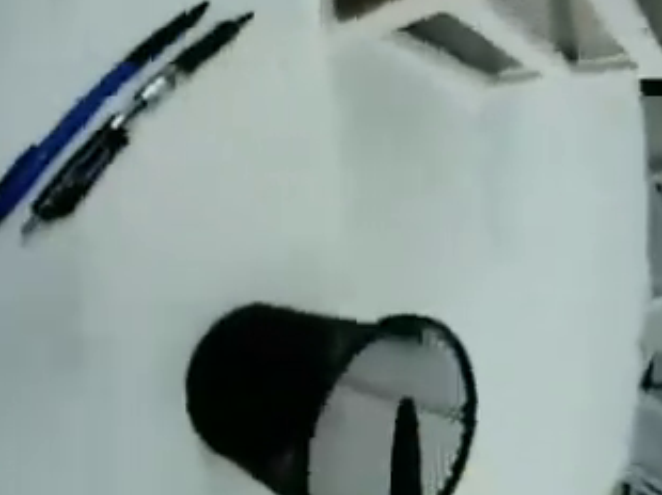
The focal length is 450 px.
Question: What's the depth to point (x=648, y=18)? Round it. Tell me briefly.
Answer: 18 centimeters from the camera.

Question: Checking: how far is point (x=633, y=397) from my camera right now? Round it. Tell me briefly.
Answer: 74 centimeters, roughly.

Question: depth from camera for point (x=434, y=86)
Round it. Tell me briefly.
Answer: Estimated at 31 centimeters.

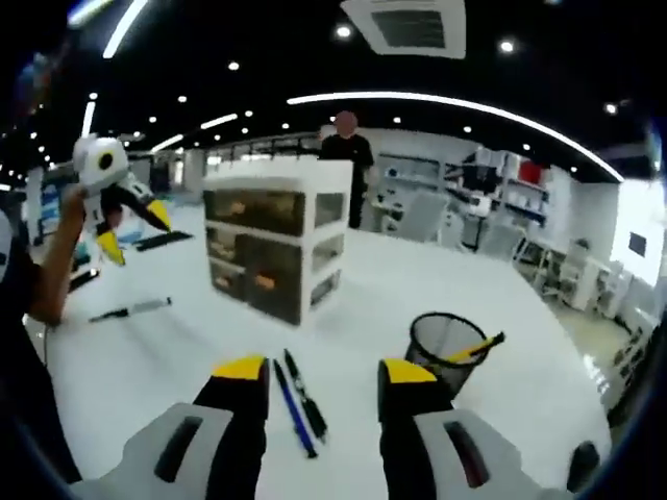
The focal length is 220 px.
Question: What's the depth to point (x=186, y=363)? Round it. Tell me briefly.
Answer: 23 centimeters from the camera.

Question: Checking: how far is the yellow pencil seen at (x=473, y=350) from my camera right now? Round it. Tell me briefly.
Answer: 16 centimeters, roughly.

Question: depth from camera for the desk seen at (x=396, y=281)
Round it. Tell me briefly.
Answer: Estimated at 53 centimeters.

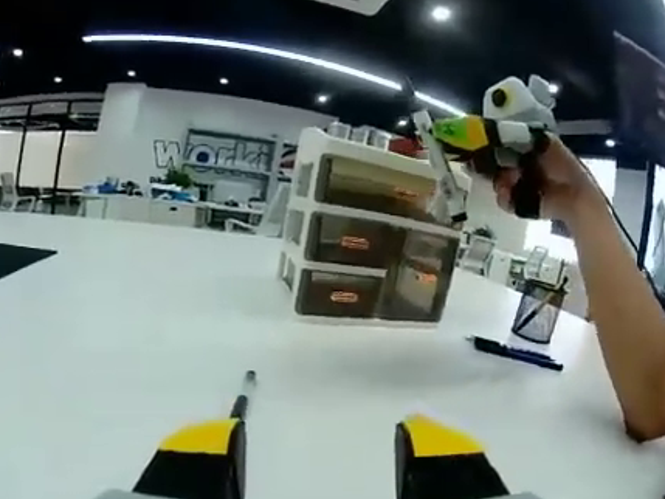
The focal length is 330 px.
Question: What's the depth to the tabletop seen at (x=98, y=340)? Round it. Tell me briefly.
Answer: 24 centimeters from the camera.

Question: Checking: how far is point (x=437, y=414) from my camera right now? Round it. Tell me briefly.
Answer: 24 centimeters, roughly.

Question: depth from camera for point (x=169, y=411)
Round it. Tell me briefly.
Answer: Estimated at 18 centimeters.

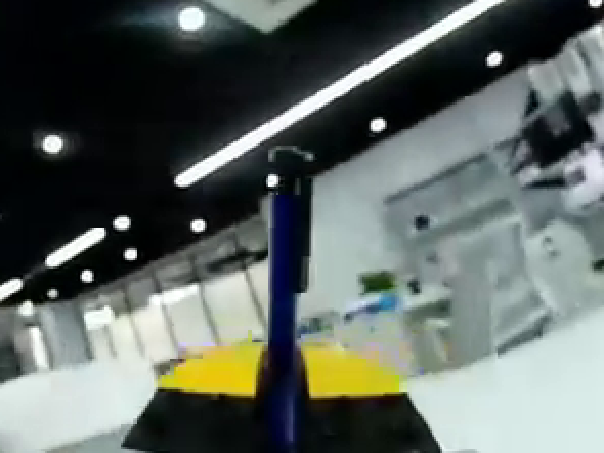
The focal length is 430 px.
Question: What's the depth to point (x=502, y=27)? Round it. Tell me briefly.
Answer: 377 centimeters from the camera.

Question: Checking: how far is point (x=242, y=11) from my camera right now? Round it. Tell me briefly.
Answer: 208 centimeters, roughly.

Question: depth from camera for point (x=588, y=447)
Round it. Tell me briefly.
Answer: Estimated at 33 centimeters.

